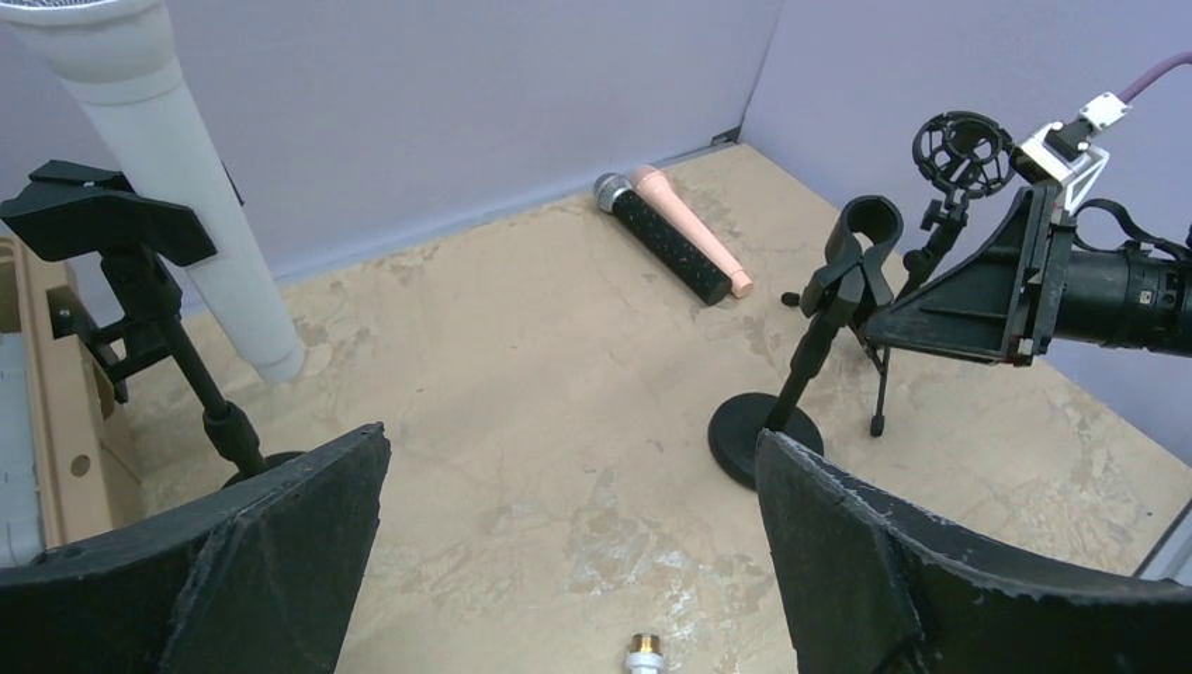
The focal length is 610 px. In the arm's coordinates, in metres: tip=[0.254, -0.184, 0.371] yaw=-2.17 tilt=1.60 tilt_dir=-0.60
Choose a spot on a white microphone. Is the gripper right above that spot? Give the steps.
White microphone: pixel (101, 41)
Spot straight below the gripper: below the image
Gap right in the image ≈ -0.159 m
Gap up in the image ≈ 0.121 m
Image right, in the arm's axes = (cos(yaw), sin(yaw)) = (cos(-2.17), sin(-2.17)) = (-0.564, -0.826)
Image up, in the arm's axes = (-sin(yaw), cos(yaw)) = (0.826, -0.564)
Move = gap right × image right + gap up × image up = -0.159 × (-0.564, -0.826) + 0.121 × (0.826, -0.564) = (0.190, 0.063) m
Goal = tip + move = (0.254, -0.184) + (0.190, 0.063) = (0.444, -0.121) m
Length of the move = √(0.190² + 0.063²) = 0.200 m
Lined up (within 0.02 m)? 0.200 ≥ 0.02, so no
